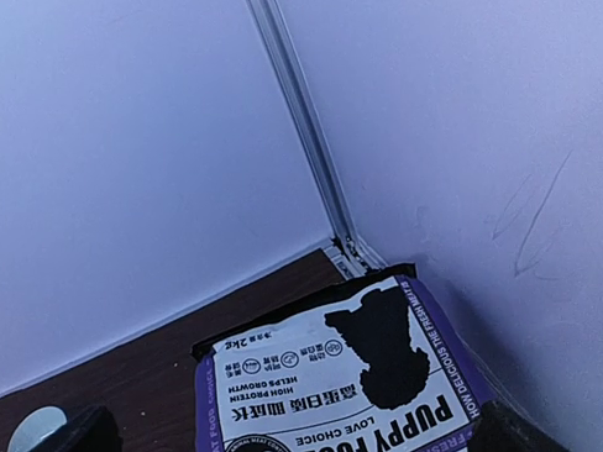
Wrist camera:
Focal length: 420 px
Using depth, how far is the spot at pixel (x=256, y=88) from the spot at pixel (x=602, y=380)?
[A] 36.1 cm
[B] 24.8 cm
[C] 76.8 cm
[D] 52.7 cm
[D] 52.7 cm

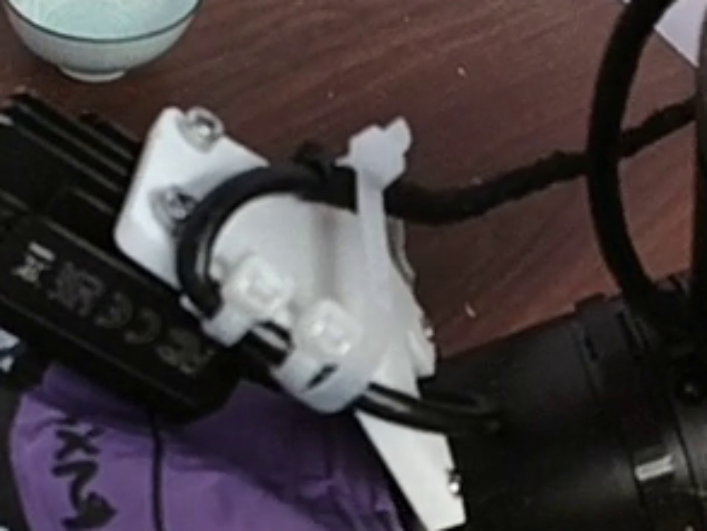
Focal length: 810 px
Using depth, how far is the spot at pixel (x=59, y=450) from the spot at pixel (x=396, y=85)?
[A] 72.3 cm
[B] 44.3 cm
[B] 44.3 cm

